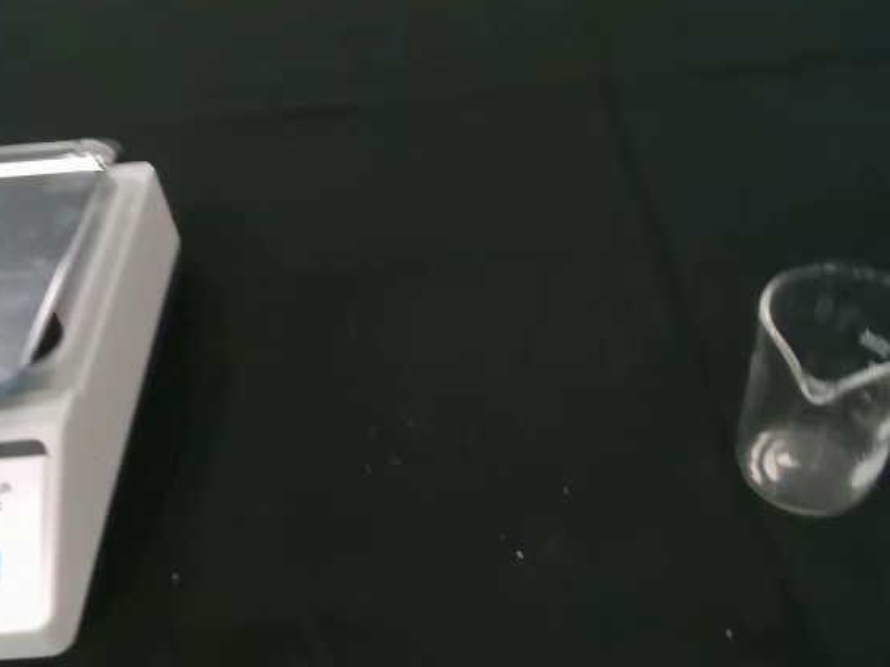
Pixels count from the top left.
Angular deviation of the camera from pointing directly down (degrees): 47
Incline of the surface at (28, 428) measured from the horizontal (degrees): 21
